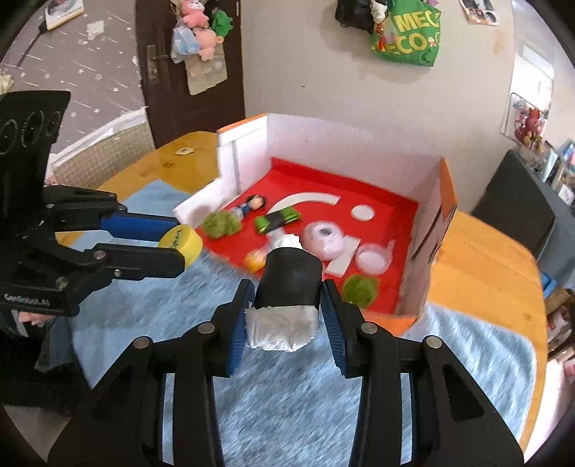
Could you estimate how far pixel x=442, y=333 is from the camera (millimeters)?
around 164 mm

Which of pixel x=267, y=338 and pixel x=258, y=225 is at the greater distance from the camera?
pixel x=258, y=225

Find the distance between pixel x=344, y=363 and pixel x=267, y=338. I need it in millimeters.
around 42 mm

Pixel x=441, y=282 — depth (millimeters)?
around 213 mm

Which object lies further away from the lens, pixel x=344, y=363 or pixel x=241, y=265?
pixel x=241, y=265

